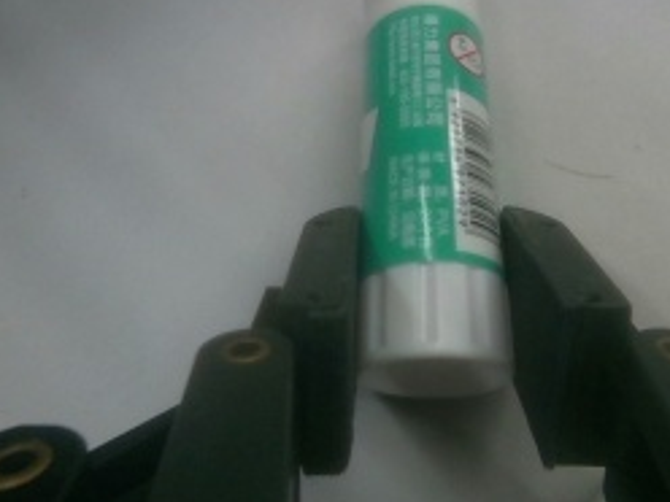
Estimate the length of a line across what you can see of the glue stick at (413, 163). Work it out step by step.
Real size ≈ 1.9 cm
Endpoints: (363, 163), (490, 163)
Size in the image = 490 − 363 = 127 px
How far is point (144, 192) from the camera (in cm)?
12.7
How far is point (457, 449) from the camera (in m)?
0.100
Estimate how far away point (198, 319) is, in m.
0.113
